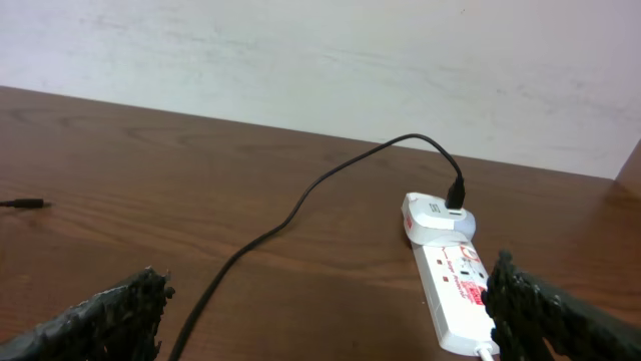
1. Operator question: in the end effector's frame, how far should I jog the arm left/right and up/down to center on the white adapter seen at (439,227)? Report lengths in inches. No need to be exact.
5in to the right and 4in down
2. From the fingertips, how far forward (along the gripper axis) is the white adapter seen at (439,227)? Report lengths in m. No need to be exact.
0.21m
